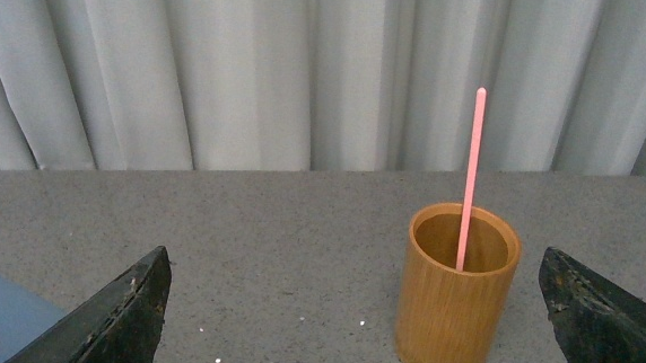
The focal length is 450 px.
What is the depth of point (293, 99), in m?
0.603
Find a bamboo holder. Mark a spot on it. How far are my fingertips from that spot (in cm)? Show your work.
Where the fingertips would meet: at (344, 258), depth ≈ 10.0 cm
Bamboo holder: at (448, 309), depth ≈ 32.4 cm
Ahead = object depth − fingertip depth = 32.4 − 10.0 = 22.4 cm
Right of the fingertips ≈ 9.3 cm
Down from the fingertips ≈ 8.8 cm
Distance = √(ahead² + right² + down²) = √(22.4² + 9.3² + 8.8²) = 25.8 cm
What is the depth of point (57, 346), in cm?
6.8
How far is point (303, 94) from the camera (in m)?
0.610
